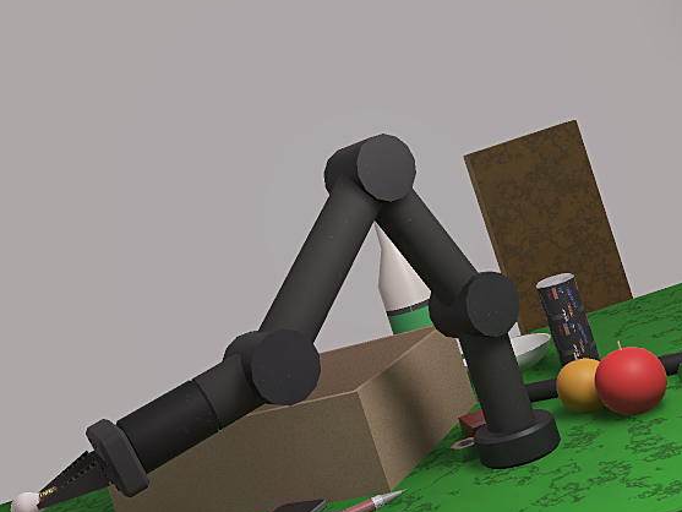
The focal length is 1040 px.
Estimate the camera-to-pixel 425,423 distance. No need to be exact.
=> about 1298 millimetres
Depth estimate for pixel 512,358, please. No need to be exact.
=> about 1139 millimetres
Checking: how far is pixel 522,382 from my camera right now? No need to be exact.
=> about 1144 millimetres
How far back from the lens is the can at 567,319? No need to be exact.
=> about 1389 millimetres
